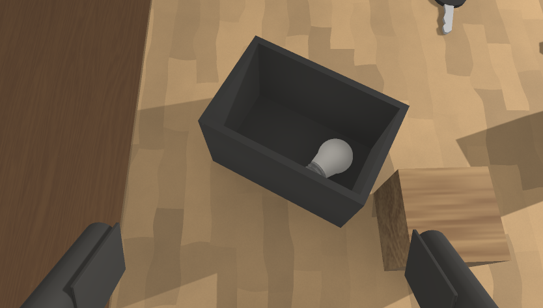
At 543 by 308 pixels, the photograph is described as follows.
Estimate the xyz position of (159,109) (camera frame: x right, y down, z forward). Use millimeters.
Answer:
(-80, -32, 271)

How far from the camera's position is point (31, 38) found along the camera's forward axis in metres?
1.055

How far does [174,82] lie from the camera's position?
27.9 centimetres

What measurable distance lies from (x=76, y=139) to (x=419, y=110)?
900mm

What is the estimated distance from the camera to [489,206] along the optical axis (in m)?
0.198

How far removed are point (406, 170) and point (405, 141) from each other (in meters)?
0.066

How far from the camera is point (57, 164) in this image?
925mm

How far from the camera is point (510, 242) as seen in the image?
0.791 ft

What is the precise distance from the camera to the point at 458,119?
27.1 cm

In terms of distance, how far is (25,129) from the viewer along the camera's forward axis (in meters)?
0.957

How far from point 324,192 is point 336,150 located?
0.044 metres

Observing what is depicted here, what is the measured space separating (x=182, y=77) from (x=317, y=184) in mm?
144

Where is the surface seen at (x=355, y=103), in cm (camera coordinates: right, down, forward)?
(4.9, -2.9, 22.1)

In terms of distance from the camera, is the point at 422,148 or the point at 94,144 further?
the point at 94,144

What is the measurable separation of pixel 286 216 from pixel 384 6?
0.189 metres

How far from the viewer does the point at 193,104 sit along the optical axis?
0.272m

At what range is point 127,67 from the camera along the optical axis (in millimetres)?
1026

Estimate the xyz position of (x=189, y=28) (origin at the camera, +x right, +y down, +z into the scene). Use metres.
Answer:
(-0.064, -0.098, 0.296)

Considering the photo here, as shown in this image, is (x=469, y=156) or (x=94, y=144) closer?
(x=469, y=156)

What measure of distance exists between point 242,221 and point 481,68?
213 mm
